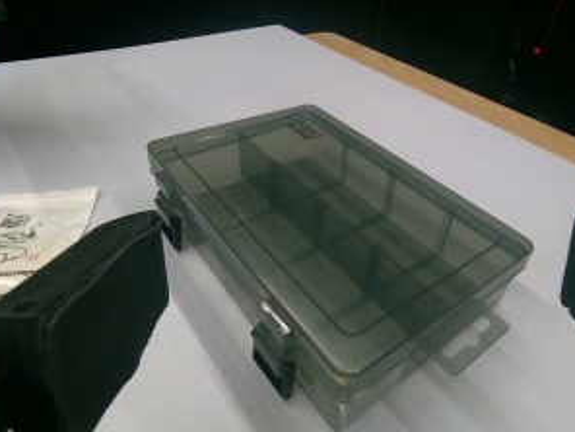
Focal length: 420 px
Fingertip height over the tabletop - 11.8 cm.
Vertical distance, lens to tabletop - 19.1 cm.
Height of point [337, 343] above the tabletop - 5.1 cm.
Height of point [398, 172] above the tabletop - 4.0 cm.
